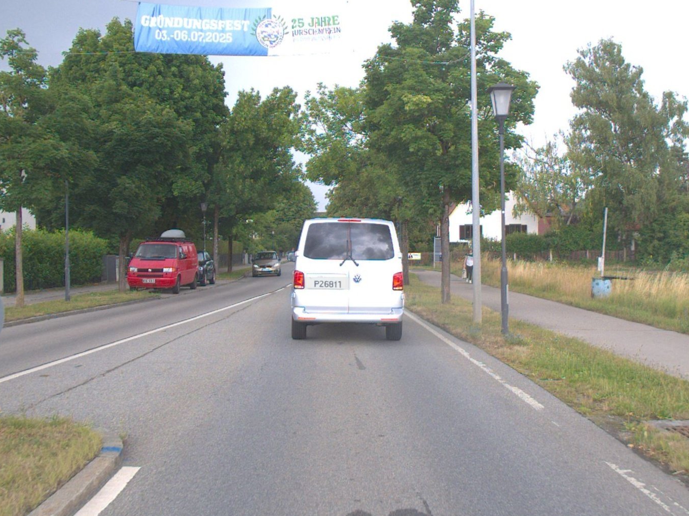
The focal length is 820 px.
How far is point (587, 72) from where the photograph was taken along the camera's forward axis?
6395cm

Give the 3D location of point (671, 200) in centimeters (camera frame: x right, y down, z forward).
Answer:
(2591, -435, 6418)

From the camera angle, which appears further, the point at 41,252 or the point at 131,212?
the point at 41,252

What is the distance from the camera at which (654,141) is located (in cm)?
6194

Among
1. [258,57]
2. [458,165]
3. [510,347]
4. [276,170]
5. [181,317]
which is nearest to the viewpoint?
[510,347]

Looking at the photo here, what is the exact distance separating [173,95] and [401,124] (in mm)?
23181

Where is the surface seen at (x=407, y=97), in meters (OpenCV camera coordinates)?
(1.51, -3.64, 19.40)

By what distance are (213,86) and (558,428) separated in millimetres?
40166

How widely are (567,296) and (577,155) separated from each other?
3988cm

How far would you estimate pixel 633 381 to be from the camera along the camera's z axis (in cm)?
960

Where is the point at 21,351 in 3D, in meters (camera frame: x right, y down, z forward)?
(-4.96, 1.37, 12.73)

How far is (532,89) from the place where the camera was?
2103 cm

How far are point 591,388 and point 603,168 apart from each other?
57816 millimetres

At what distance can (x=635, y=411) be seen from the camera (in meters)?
7.69

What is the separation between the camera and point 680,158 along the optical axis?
75.5 m

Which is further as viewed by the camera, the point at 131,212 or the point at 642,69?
the point at 642,69

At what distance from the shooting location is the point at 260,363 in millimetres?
11010

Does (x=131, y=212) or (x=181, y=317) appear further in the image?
(x=131, y=212)

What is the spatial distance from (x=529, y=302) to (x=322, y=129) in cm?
1166

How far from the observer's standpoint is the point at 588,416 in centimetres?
751

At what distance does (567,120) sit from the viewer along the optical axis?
69.0 m

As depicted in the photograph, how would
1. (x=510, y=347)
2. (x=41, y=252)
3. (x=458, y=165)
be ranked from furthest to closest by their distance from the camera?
(x=41, y=252) → (x=458, y=165) → (x=510, y=347)

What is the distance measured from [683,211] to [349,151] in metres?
40.4
